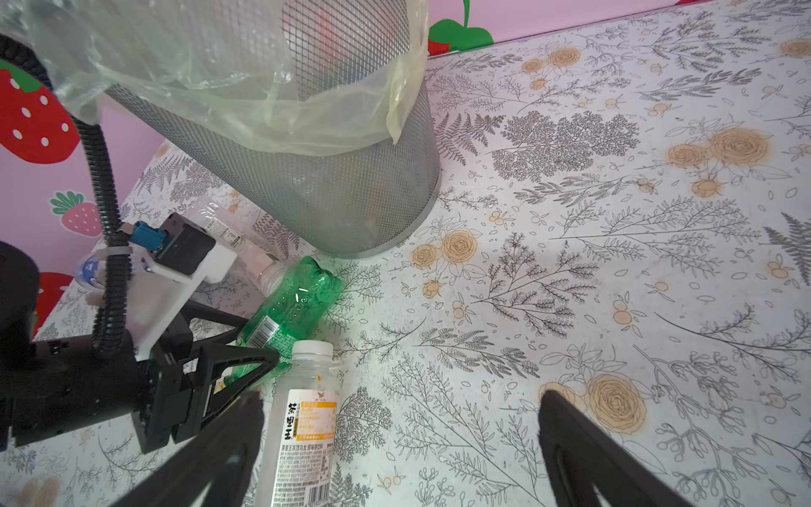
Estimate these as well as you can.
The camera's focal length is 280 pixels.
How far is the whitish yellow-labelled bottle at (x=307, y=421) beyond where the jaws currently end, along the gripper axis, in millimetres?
89 millimetres
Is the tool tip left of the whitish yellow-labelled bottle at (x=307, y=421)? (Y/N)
N
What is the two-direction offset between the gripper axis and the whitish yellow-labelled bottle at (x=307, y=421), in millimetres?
75 millimetres left, 139 millimetres down
